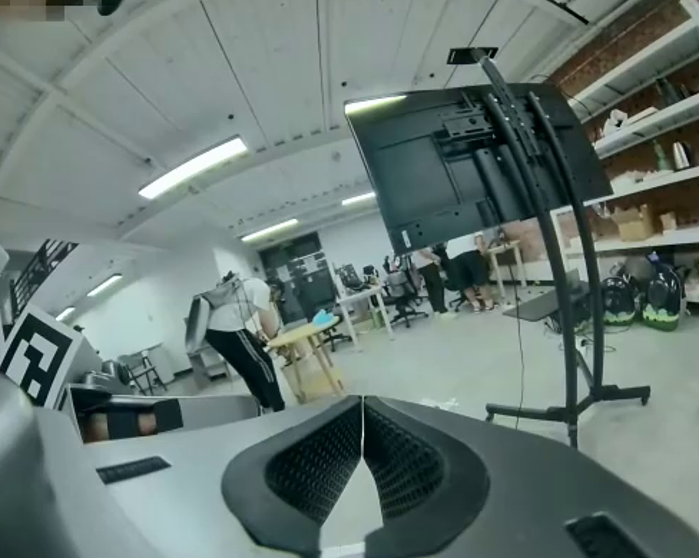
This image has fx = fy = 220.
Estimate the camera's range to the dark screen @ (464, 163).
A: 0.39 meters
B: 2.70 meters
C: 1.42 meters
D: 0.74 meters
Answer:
D
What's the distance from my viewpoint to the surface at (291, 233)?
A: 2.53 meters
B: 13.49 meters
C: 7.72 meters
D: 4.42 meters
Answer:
D
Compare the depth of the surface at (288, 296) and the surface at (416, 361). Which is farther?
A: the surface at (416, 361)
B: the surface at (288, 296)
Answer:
B
